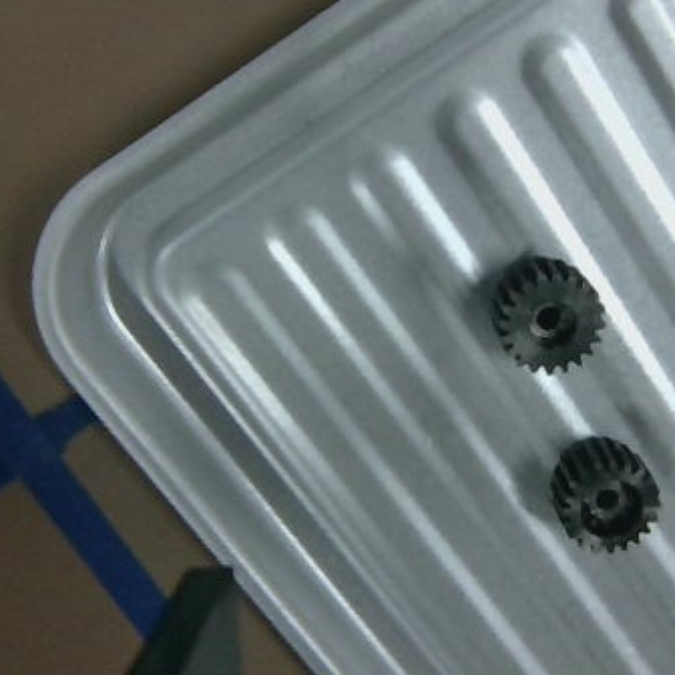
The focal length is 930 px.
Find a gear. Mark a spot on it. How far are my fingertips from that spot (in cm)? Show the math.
Where the fingertips would meet: pixel (516, 588), depth ≈ 16.0 cm
Gear: pixel (605, 491), depth ≈ 19.6 cm
Forward = object depth - fingertip depth = 19.6 - 16.0 = 3.6 cm
Right of the fingertips ≈ 2.1 cm
Down from the fingertips ≈ -0.7 cm
Distance = √(forward² + right² + down²) = √(3.6² + 2.1² + (-0.7)²) = 4.2 cm
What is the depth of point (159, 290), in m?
0.183
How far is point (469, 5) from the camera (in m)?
0.175
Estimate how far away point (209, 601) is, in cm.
13.1
